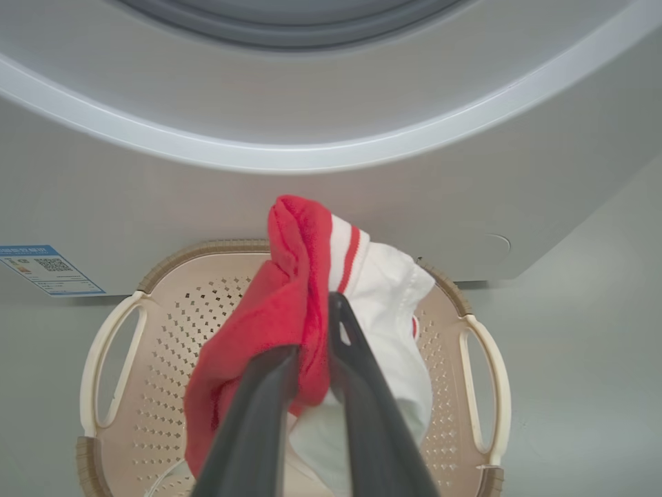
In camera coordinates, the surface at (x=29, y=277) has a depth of 306 millimetres.
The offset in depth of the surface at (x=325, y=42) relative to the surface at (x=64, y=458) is -129 millimetres.
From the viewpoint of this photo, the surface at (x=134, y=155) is 190 millimetres away.
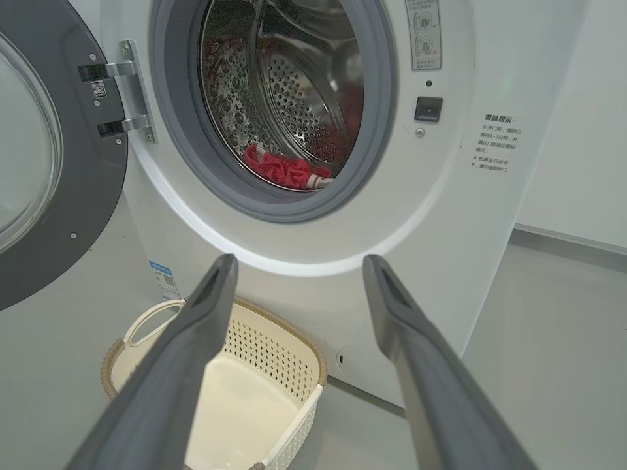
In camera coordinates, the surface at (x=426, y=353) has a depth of 71 millimetres.
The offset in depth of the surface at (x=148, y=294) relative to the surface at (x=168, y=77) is 310 millimetres.
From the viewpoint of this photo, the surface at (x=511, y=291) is 737 millimetres away.
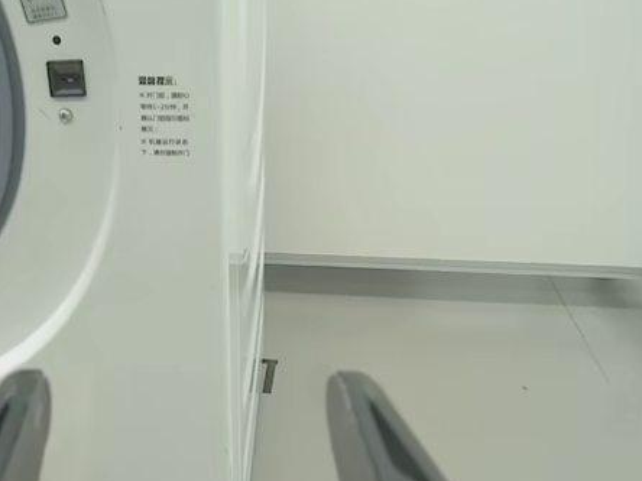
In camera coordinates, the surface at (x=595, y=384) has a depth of 935 millimetres.
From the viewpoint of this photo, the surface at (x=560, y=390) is 917 millimetres away.
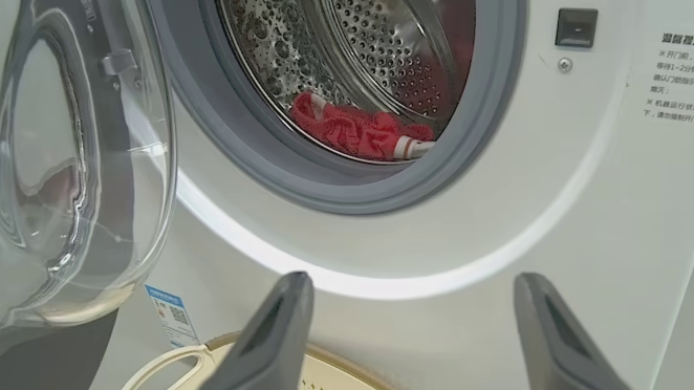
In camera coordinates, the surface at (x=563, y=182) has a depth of 317 millimetres.
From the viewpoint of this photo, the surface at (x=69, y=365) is 332 millimetres away.
